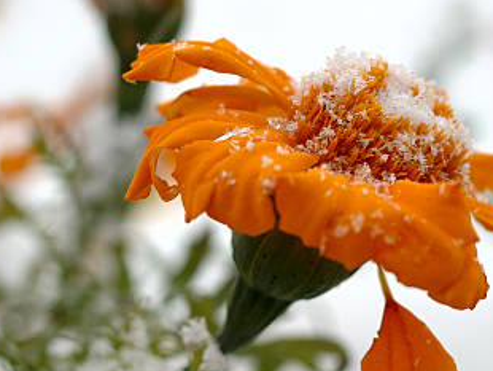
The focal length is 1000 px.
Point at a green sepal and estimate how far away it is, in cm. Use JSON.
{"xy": [272, 282], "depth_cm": 10.3}
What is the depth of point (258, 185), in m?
0.09
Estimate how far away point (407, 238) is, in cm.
8.9
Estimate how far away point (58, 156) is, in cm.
15.6
